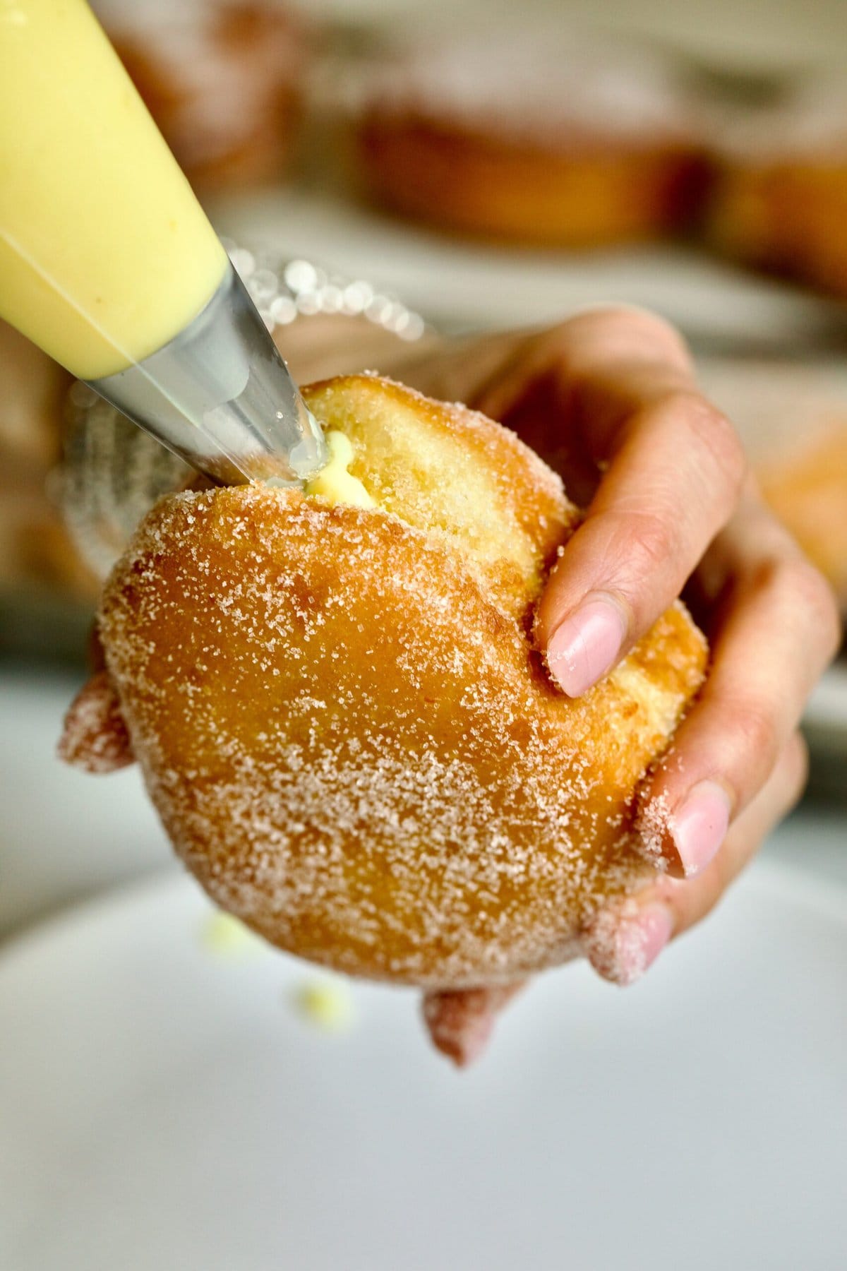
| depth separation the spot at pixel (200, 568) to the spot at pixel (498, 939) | 0.033 m |
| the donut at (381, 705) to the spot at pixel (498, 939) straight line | 0.050 m |
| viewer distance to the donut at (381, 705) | 0.219 m |
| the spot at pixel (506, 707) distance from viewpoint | 0.220 m |
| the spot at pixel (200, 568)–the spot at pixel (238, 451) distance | 0.017 m |
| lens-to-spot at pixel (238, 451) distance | 0.210 m |
